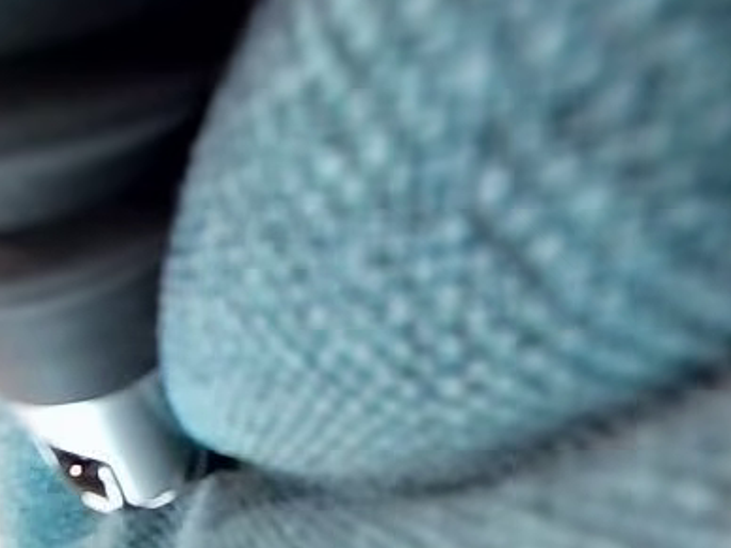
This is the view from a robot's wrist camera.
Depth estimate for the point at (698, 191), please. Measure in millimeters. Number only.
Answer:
49
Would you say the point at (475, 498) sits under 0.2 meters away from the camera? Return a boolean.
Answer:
true
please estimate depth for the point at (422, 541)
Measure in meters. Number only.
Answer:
0.063
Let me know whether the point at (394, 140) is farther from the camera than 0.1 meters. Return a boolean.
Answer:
false
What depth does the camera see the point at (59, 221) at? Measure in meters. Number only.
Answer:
0.065
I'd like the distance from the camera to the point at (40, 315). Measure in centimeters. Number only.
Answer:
7.1
